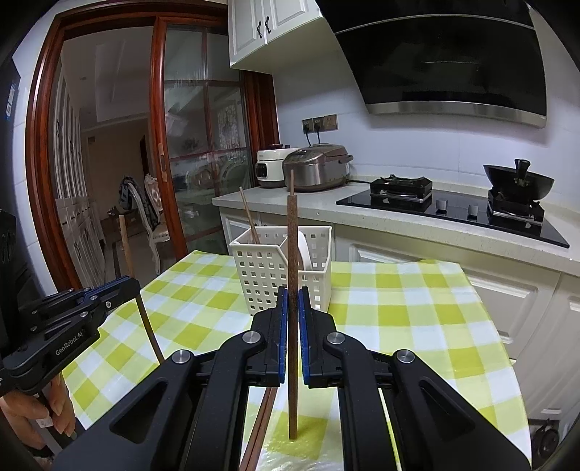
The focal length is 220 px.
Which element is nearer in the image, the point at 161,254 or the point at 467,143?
the point at 467,143

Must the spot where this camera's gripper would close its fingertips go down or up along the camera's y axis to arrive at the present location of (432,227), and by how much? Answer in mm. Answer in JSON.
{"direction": "up", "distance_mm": 66}

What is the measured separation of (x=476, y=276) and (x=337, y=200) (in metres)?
0.55

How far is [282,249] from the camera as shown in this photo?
36.7 cm

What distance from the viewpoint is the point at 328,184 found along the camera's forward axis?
1.00m

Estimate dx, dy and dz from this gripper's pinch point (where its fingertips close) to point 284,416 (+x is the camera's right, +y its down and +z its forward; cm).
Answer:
(-1.0, 17.6, 7.9)

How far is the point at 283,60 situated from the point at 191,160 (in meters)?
0.86

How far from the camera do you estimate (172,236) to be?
3.914 feet

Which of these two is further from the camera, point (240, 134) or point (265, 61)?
point (240, 134)

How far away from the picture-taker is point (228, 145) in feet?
4.57

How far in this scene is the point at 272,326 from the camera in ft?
0.28

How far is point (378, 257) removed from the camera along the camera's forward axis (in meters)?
0.64

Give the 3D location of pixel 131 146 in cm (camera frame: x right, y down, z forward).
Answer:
(-369.3, -215.3, 386.7)

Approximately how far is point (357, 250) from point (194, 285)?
491 millimetres

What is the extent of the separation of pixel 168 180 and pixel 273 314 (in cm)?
127.1

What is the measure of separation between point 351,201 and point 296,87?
103.0cm

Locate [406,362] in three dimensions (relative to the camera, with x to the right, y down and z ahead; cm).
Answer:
(4.0, 4.3, 6.2)

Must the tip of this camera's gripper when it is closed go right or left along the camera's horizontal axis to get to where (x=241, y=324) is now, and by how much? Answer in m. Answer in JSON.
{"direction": "left", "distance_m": 0.091}

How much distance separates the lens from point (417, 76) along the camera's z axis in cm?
63.0

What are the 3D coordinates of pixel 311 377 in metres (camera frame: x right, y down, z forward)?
(0.007, 0.046, 0.065)

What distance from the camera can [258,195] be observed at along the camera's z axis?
1083mm

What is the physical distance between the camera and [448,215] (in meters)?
0.50

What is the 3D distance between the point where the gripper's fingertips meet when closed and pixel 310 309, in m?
0.03

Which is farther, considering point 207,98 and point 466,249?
point 207,98

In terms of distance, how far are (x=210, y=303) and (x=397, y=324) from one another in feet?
1.21

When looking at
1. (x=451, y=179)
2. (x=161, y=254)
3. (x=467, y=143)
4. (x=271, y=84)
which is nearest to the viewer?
(x=467, y=143)

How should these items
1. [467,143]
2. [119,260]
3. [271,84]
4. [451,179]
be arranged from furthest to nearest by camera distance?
[119,260], [271,84], [451,179], [467,143]
